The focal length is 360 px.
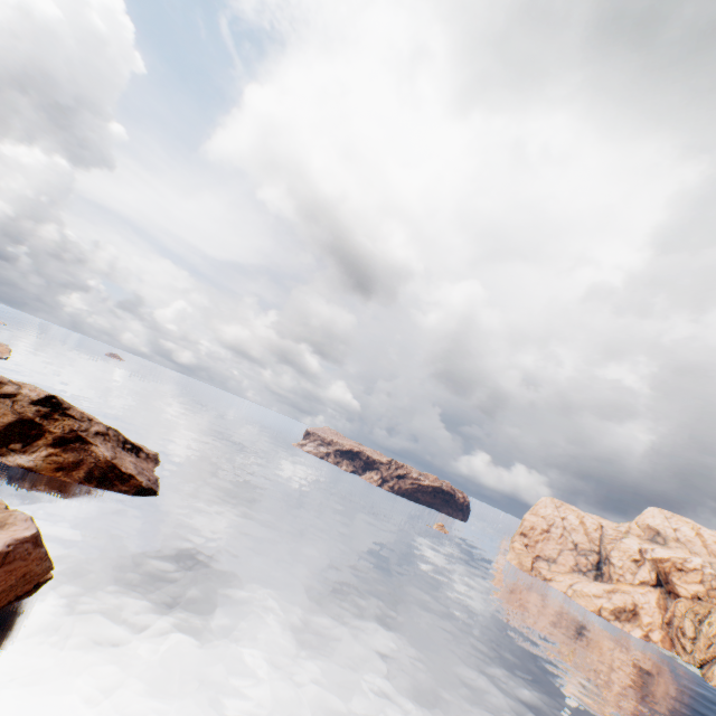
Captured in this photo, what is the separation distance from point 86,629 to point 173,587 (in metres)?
10.1

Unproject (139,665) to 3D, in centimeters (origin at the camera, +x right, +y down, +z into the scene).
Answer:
(-1693, 2378, 2772)

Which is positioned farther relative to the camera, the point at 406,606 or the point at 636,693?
the point at 636,693

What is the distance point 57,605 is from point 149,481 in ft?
103

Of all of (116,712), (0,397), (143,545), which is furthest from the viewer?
(0,397)

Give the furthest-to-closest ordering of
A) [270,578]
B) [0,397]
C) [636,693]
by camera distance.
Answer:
[636,693] → [0,397] → [270,578]

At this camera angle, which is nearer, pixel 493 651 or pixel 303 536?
pixel 493 651

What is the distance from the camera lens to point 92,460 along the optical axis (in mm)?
54219

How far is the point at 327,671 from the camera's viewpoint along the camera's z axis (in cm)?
3559

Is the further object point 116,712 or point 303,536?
point 303,536

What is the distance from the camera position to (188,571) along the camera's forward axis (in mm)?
42406

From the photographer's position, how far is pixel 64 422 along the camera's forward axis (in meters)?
54.8

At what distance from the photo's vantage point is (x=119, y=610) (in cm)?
3222

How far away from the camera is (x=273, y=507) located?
259ft

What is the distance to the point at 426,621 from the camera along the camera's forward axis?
182ft

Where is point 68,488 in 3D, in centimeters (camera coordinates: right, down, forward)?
(-4019, 1811, 4975)

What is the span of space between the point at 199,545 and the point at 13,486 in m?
23.7

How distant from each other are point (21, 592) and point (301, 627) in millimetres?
27118

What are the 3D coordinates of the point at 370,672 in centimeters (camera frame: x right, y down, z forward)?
(137, 3357, 3816)

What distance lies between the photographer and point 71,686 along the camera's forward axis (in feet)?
78.9

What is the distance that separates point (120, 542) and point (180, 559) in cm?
723

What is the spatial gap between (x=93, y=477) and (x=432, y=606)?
58.7m

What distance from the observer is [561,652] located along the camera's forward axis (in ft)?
216
